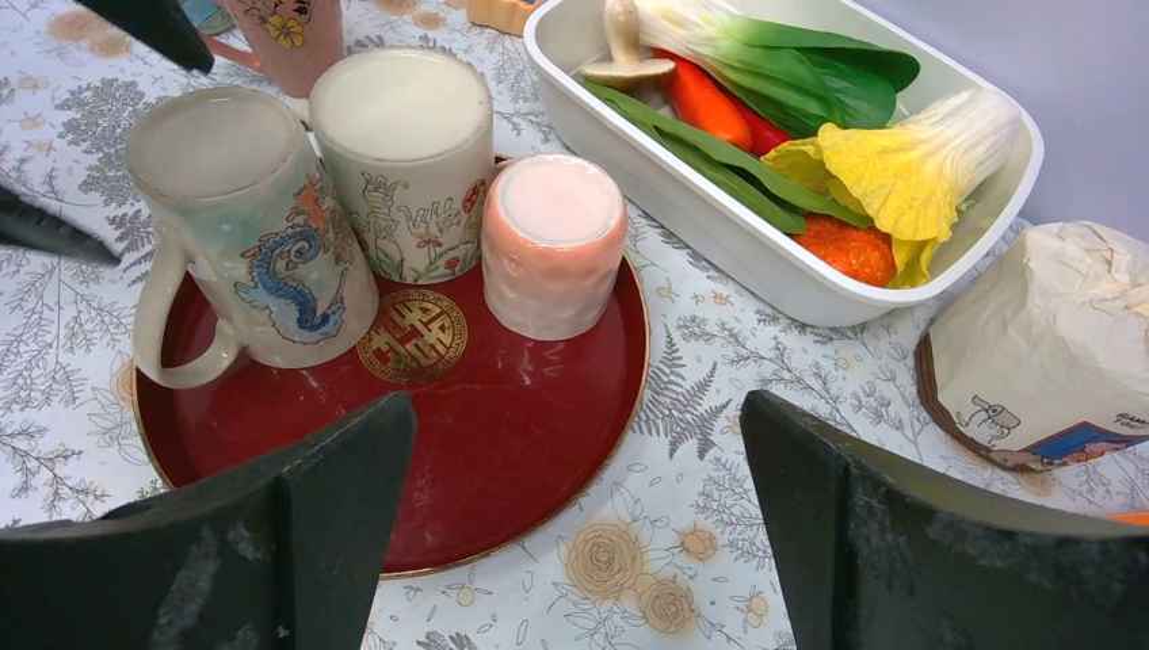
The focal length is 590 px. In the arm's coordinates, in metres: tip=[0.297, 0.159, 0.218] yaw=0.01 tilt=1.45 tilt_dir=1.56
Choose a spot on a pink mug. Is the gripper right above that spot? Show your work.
Pink mug: at (293, 27)
Going straight down, the gripper lands at: (536, 567)
Error right in the image ≈ -0.192 m
Error up in the image ≈ 0.345 m
Image right, in the arm's axes = (cos(yaw), sin(yaw)) = (cos(0.01), sin(0.01)) = (1.000, 0.010)
Image up, in the arm's axes = (-sin(yaw), cos(yaw)) = (-0.010, 1.000)
Move = error right × image right + error up × image up = -0.192 × (1.000, 0.010) + 0.345 × (-0.010, 1.000) = (-0.195, 0.343) m
New position = tip + move = (0.297, 0.159) + (-0.195, 0.343) = (0.102, 0.502) m
Distance to move = √((-0.195)² + 0.343²) = 0.395 m
Lined up (within 0.02 m)? 0.395 ≥ 0.02, so no
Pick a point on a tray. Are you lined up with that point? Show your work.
Tray: at (525, 402)
Going straight down, the gripper lands at: (536, 567)
Error right in the image ≈ -0.011 m
Error up in the image ≈ 0.096 m
Image right, in the arm's axes = (cos(yaw), sin(yaw)) = (cos(0.01), sin(0.01)) = (1.000, 0.010)
Image up, in the arm's axes = (-sin(yaw), cos(yaw)) = (-0.010, 1.000)
Move = error right × image right + error up × image up = -0.011 × (1.000, 0.010) + 0.096 × (-0.010, 1.000) = (-0.012, 0.096) m
New position = tip + move = (0.297, 0.159) + (-0.012, 0.096) = (0.285, 0.255) m
Distance to move = √((-0.012)² + 0.096²) = 0.097 m
Lined up (within 0.02 m)? 0.097 ≥ 0.02, so no
